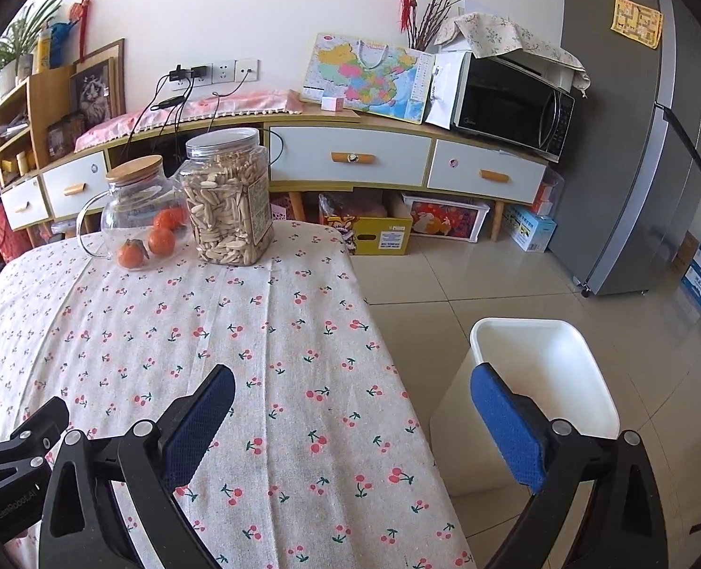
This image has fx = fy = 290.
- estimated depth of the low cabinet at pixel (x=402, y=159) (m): 0.807
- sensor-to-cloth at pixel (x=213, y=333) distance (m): 0.255
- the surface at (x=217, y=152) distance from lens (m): 0.253
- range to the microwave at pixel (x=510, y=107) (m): 0.663
